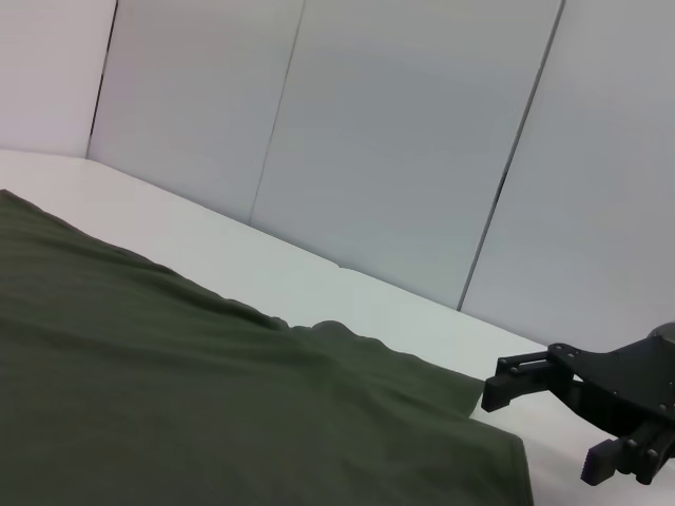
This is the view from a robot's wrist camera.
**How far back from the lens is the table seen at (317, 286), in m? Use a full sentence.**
From the lens, the table seen at (317, 286) is about 0.783 meters away.

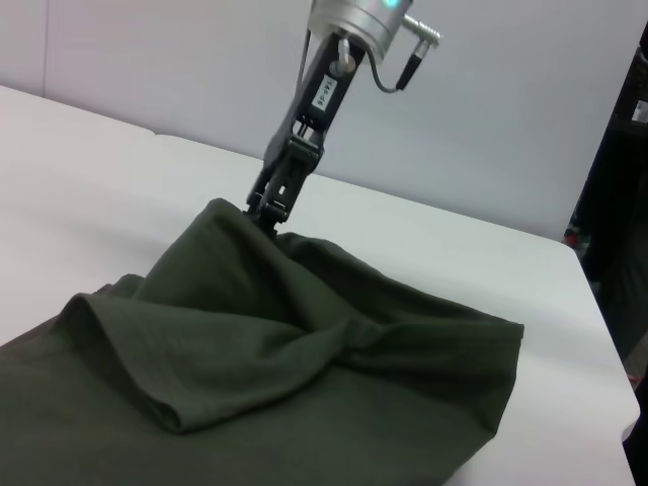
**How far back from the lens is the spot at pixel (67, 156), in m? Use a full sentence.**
From the lens, the spot at pixel (67, 156) is about 0.680 meters away.

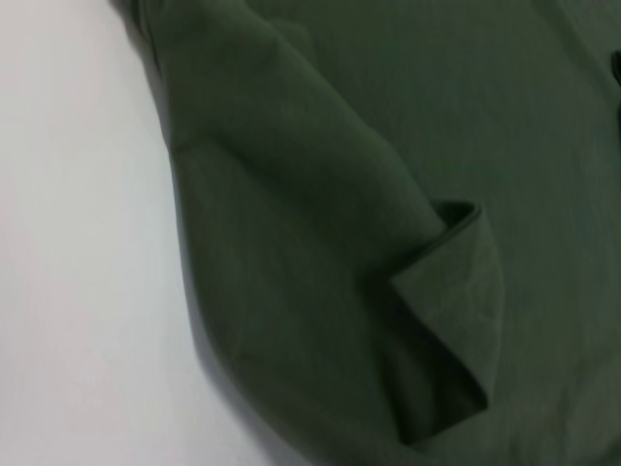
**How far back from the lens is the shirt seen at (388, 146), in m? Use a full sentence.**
From the lens, the shirt seen at (388, 146) is about 0.218 meters away.

